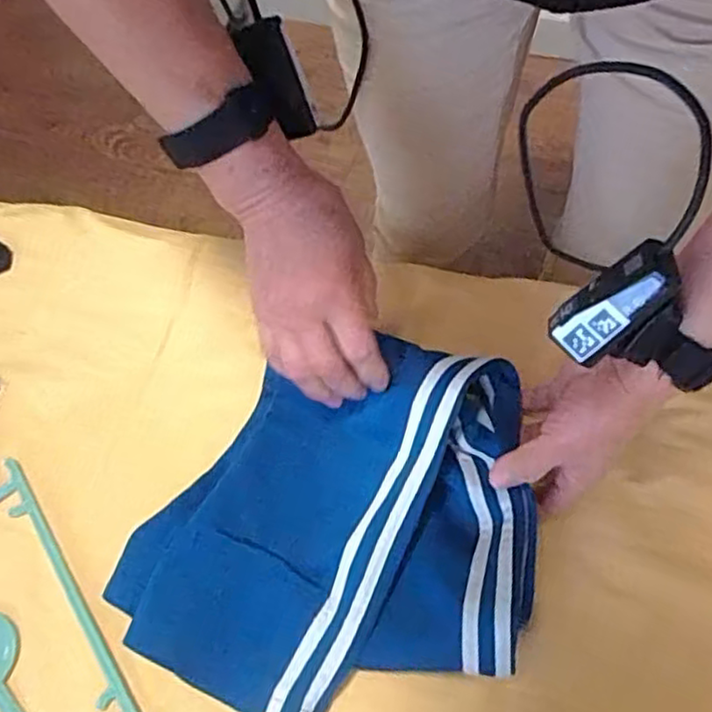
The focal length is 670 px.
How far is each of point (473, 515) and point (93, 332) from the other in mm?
368

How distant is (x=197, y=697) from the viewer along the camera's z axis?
427 millimetres

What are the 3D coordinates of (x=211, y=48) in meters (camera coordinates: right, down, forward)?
(-0.077, -0.166, 0.377)

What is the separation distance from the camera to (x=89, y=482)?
51.2cm

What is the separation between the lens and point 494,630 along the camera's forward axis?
386 millimetres

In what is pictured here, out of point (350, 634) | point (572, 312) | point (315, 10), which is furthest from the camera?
point (315, 10)

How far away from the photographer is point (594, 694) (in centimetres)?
40.3

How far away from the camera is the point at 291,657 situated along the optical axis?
16.17 inches

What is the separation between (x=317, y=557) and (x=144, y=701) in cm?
14.5

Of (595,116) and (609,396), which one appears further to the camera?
(595,116)

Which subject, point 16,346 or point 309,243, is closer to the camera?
point 309,243

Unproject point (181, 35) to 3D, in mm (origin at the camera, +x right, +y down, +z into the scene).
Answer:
(-90, -167, 366)

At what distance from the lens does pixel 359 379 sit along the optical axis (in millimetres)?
448

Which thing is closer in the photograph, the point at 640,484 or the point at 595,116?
the point at 640,484

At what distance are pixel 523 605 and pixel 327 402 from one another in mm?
183

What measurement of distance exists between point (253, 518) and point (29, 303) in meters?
0.327

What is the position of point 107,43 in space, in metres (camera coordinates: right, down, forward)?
(-0.126, -0.159, 0.359)

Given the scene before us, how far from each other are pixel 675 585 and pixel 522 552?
0.369ft

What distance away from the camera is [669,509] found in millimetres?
446

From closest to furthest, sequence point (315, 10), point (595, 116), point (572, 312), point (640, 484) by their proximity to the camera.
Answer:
point (572, 312)
point (640, 484)
point (595, 116)
point (315, 10)

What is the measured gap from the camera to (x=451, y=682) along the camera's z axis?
0.417 meters

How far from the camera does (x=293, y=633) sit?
0.418 m
